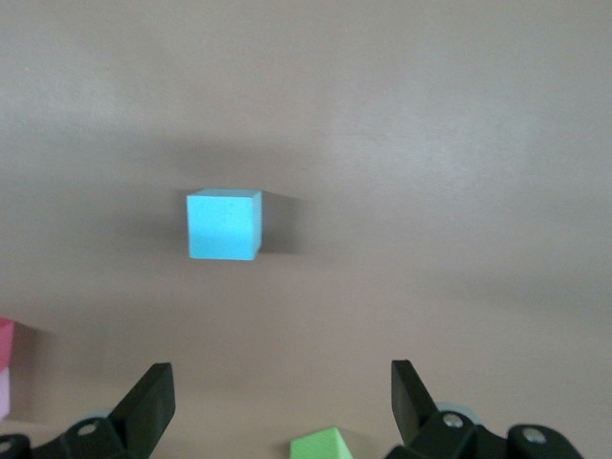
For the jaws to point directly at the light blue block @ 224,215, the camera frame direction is up.
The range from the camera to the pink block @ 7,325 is 415 mm.
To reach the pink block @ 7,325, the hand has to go left.
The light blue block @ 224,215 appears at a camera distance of 334 mm.
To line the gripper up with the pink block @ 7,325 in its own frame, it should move 327 mm to the left and 76 mm down.
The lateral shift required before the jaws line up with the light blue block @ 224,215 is 63 mm to the left.
